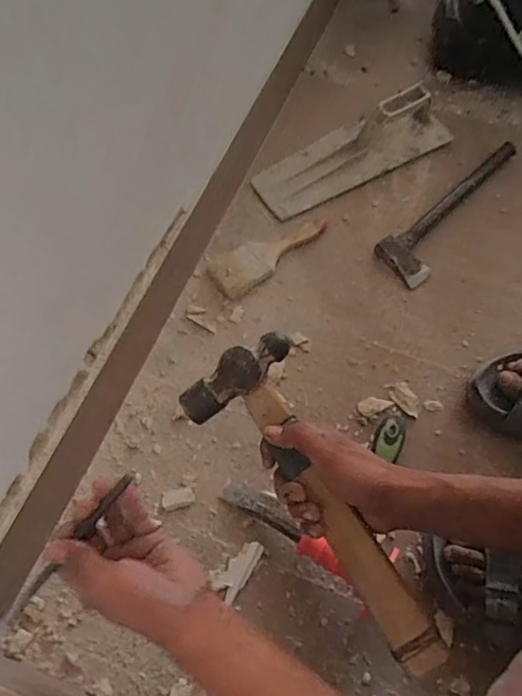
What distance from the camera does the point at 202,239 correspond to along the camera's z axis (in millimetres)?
890

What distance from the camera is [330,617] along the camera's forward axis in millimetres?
520

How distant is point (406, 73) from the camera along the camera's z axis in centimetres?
98.1

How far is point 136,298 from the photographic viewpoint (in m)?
0.582

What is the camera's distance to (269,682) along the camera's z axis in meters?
0.346

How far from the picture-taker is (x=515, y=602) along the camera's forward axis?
47.9cm

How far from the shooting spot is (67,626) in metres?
0.511

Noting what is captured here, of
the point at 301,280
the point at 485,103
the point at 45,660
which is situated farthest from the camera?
the point at 485,103

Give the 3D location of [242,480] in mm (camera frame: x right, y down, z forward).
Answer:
(-21, 152, 586)

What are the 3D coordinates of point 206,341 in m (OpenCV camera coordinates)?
(-0.070, -0.008, 0.665)

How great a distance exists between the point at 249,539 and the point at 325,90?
0.758m

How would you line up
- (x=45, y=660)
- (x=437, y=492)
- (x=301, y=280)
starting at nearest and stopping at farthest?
(x=437, y=492)
(x=45, y=660)
(x=301, y=280)

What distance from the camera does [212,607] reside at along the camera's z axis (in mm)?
372

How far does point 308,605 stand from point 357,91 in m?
0.803

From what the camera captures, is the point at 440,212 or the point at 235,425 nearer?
the point at 235,425

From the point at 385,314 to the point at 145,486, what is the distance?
0.373m

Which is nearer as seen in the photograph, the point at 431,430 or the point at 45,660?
the point at 45,660

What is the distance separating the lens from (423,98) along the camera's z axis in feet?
2.545

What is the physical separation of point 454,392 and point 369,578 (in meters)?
0.293

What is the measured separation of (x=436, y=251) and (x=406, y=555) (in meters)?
0.409

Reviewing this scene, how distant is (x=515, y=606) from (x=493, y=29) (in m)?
0.734

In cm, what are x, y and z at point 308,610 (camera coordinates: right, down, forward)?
(4.9, 27.2, 52.3)

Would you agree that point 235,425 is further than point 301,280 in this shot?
No
